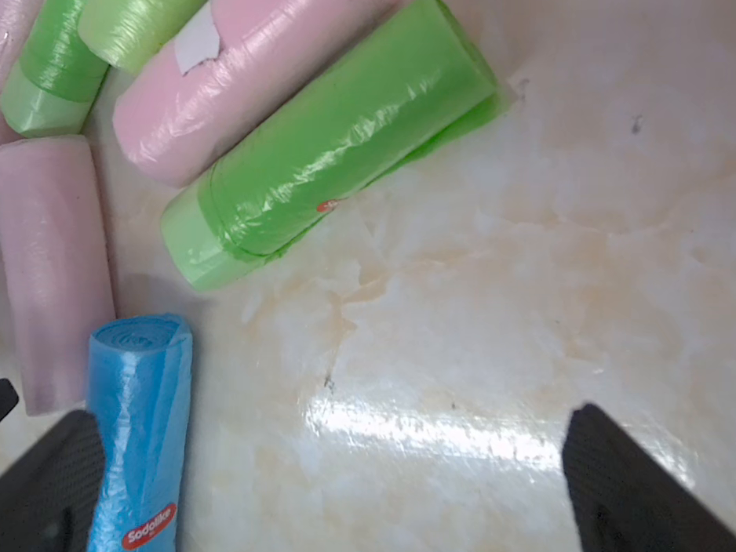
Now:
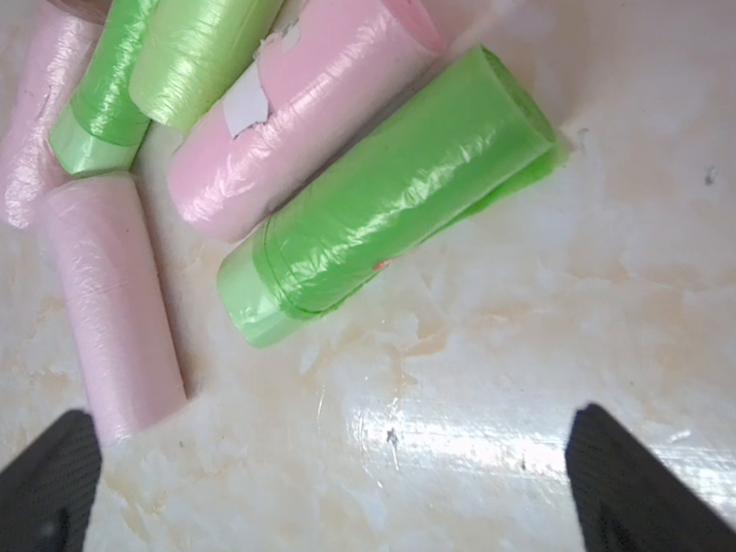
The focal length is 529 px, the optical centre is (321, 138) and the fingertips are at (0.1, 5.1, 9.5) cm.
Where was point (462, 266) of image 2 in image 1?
[404, 213]
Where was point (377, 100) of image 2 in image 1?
[329, 43]
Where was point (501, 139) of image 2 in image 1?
[446, 79]
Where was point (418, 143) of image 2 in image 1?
[367, 81]
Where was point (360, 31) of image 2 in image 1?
out of view
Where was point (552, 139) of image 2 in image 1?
[496, 85]
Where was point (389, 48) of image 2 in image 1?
out of view
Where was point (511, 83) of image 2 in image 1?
[459, 31]
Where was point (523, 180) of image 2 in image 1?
[466, 126]
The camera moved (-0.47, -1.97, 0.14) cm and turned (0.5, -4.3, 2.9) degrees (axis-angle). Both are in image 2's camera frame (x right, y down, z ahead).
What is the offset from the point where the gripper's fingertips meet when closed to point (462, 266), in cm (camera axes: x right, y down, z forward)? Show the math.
Same point in image 1: (404, 213)
Lens distortion: small, but non-square pixels can throw off triangulation
Depth ≈ 21.5 cm
Right of the camera ≈ 5.7 cm
Down from the camera ≈ 4.8 cm
From the fingertips = (right, down, depth) - fingertips = (5.7, 4.8, 21.5) - (0.1, 5.1, 9.5) = (5.6, -0.3, 12.0) cm
Between the fingers? no
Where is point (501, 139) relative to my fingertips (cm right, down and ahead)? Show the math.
Same point in image 1: (446, 79)
Lens distortion: small
With the camera's turn undone = (446, 79) rotated by (-0.5, 4.3, -2.9) degrees = (485, 75)
Parallax in y = 75 - 139 = -64 px
Pixels from centre = 75 - 138 = -63 px
Depth = (focal length · move down - pixels from centre · move ahead) / parallax = (529 · (-1.97) - (-63) · 0.14) / (-64) = (-1042.13 - (-8.82)) / (-64) = -1033.31 / (-64) = 16.1 cm
Right of the camera = (x - centre x) · depth / focal length = (501 - 321) · 16.1 / 529 = 5.5 cm
Down from the camera = (y - centre y) · depth / focal length = (139 - 138) · 16.1 / 529 = 0.0 cm
From the fingertips = (right, down, depth) - fingertips = (5.5, 0.0, 16.1) - (0.1, 5.1, 9.5) = (5.4, -5.1, 6.6) cm
Between the fingers? no
